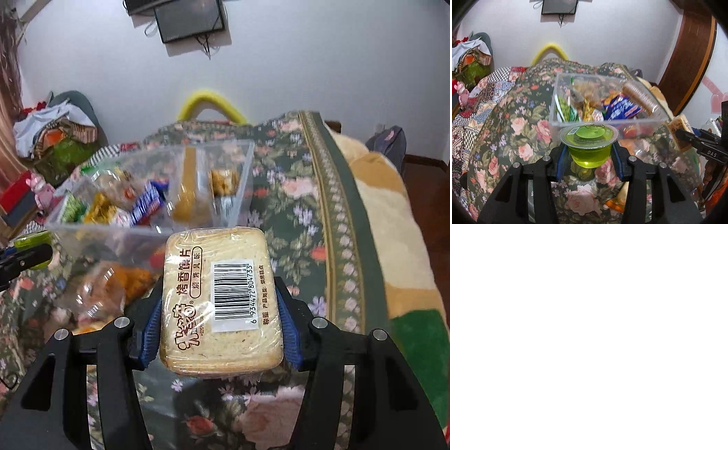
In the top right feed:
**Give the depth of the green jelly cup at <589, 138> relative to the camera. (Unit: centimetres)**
roughly 10.1 centimetres

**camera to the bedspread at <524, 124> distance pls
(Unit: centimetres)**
roughly 21.0 centimetres

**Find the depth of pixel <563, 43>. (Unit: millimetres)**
roughly 1102 millimetres

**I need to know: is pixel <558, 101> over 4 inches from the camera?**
yes

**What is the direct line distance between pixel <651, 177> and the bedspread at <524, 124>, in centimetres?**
roughly 24.9 centimetres

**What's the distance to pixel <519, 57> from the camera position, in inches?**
roughly 40.4 inches

